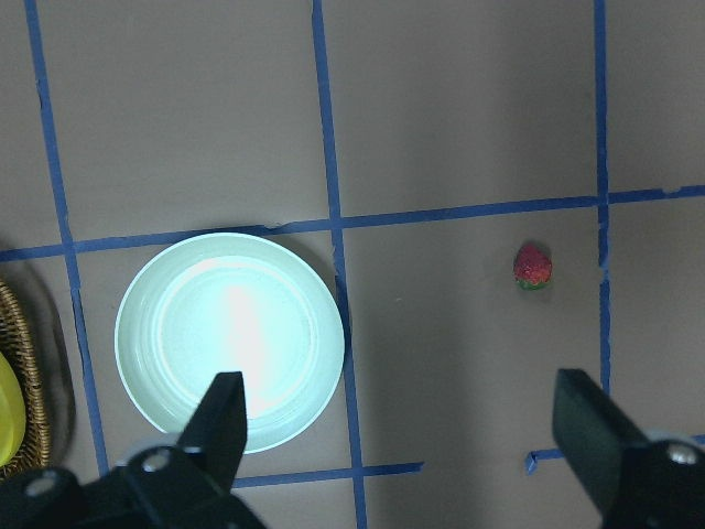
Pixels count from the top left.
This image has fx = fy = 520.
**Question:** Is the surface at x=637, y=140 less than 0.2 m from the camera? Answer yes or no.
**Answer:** no

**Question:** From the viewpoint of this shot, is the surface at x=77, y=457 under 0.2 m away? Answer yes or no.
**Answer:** no

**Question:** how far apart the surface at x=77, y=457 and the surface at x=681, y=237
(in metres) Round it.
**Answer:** 0.59

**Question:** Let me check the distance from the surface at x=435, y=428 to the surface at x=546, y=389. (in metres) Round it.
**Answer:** 0.11

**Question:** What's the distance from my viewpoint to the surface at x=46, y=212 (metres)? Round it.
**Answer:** 0.45

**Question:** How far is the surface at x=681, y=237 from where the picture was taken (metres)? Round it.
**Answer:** 0.47

